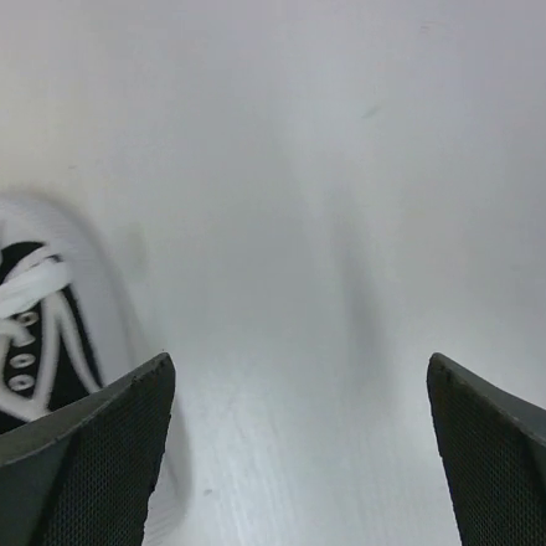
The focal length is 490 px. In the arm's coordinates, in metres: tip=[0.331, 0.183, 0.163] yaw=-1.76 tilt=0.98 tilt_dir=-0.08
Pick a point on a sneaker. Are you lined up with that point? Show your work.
Sneaker: pixel (29, 334)
Spot straight below the gripper: (339, 357)
Offset right in the image ≈ -0.165 m
Offset up in the image ≈ 0.014 m
Image right, in the arm's axes = (cos(yaw), sin(yaw)) = (cos(-1.76), sin(-1.76)) = (-0.188, -0.982)
Image up, in the arm's axes = (-sin(yaw), cos(yaw)) = (0.982, -0.188)
Move = offset right * image right + offset up * image up = -0.165 * (-0.188, -0.982) + 0.014 * (0.982, -0.188) = (0.045, 0.159) m
Goal = tip + move = (0.331, 0.183) + (0.045, 0.159) = (0.376, 0.342) m
Length of the move = sqrt(0.045^2 + 0.159^2) = 0.165 m
Lined up (within 0.02 m)? 0.165 >= 0.02, so no
